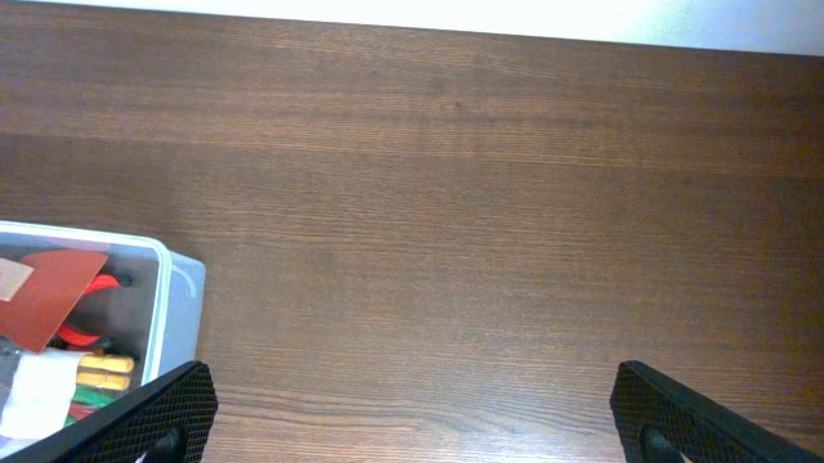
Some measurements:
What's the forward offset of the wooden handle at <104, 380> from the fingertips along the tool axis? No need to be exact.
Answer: Still 20 cm.
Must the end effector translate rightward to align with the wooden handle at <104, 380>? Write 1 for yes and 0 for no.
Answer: 0
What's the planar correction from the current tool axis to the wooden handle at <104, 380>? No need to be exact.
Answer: It's 27 cm to the left and 20 cm down.
